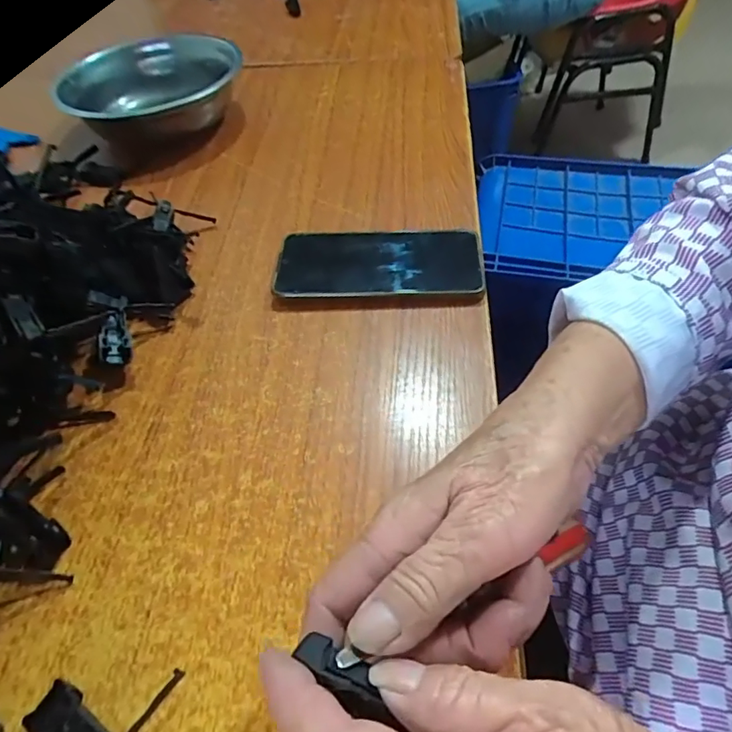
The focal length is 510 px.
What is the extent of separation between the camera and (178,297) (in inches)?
16.09

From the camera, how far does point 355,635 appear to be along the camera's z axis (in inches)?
6.59

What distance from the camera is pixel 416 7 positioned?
0.75 meters

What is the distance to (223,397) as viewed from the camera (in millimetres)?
349

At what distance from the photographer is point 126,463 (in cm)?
32.2

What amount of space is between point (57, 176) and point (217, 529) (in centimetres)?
44.2

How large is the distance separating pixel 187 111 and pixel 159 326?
274 millimetres

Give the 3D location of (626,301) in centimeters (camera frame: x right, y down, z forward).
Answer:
(12.4, -3.1, 24.1)

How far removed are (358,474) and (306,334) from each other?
123mm

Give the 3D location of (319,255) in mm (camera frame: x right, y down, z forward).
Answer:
(-38, -91, 417)

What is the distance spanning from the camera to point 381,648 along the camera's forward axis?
6.49 inches

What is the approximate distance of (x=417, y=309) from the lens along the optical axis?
0.39 meters

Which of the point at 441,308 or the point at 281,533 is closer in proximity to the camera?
the point at 281,533

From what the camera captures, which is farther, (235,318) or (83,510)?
(235,318)

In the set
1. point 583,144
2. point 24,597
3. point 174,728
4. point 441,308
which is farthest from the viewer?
point 583,144

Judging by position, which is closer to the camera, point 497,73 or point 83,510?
point 83,510

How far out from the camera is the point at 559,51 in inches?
48.61

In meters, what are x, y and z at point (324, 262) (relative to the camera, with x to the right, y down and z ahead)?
(-0.034, -0.084, 0.412)

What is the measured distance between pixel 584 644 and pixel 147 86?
2.366 feet

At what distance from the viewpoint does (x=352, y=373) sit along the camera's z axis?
35.5cm

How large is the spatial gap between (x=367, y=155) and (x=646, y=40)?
1137mm

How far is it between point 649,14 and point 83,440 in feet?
4.93

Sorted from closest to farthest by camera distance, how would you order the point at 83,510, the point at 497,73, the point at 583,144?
the point at 83,510 → the point at 497,73 → the point at 583,144
